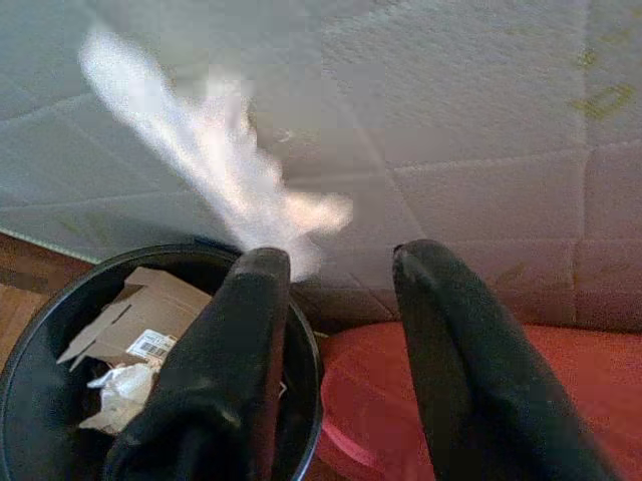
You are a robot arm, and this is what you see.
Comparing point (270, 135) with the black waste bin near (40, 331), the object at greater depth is the black waste bin near (40, 331).
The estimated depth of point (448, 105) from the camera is 194 mm.
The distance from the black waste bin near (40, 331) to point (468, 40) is 455 mm.
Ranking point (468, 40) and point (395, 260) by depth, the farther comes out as point (468, 40).
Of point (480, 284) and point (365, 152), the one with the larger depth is point (365, 152).
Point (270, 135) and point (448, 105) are 100 mm apart.
